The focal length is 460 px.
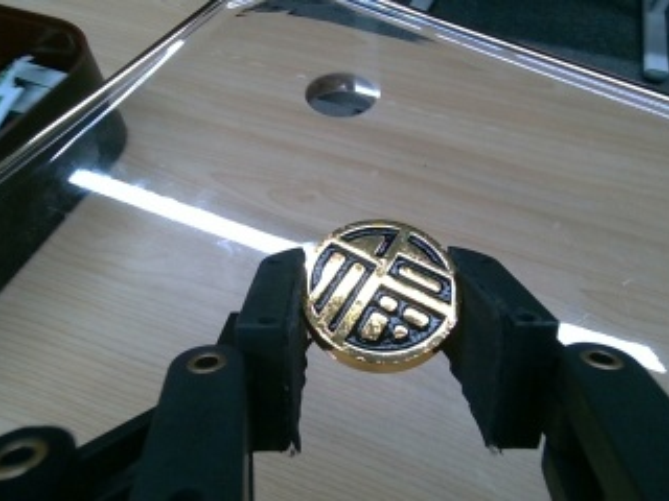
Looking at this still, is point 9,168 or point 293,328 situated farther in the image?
point 9,168

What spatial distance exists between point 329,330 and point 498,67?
326 millimetres

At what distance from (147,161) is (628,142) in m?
0.314

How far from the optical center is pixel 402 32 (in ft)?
1.208

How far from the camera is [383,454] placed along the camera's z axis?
192mm

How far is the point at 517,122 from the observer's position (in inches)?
12.21

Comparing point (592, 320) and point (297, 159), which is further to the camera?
point (297, 159)

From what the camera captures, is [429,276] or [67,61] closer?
[429,276]

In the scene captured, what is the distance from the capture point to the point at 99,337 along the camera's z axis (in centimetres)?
21.9

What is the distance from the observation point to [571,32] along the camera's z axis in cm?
154.8

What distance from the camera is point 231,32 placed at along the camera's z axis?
36.5 cm

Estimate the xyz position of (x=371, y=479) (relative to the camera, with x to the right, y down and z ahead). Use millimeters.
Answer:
(15, 94, 186)

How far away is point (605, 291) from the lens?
9.34 inches

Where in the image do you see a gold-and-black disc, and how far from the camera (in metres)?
[381, 295], 0.090 metres

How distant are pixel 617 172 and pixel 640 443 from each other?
0.932 ft

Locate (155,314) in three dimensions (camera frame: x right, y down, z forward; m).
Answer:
(-0.089, 0.032, 0.227)

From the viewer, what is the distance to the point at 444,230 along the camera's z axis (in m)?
0.258

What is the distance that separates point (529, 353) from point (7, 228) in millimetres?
248
